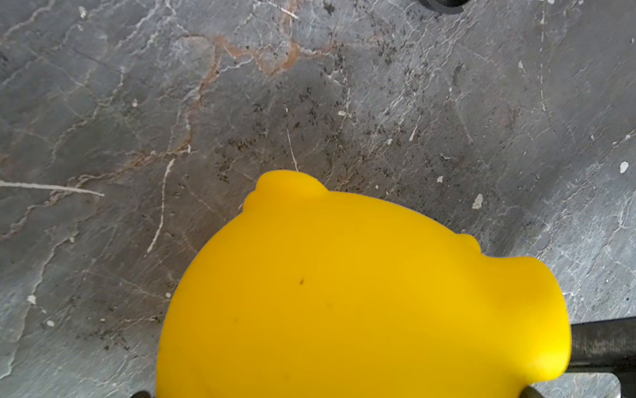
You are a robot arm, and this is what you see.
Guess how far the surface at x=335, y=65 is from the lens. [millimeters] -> About 150 millimeters
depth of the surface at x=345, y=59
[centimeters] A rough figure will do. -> About 15 centimeters
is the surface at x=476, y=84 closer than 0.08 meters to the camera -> No
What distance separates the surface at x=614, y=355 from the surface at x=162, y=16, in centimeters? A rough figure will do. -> About 18 centimeters
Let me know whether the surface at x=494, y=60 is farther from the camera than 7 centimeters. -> Yes
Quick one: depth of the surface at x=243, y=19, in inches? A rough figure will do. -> About 5 inches
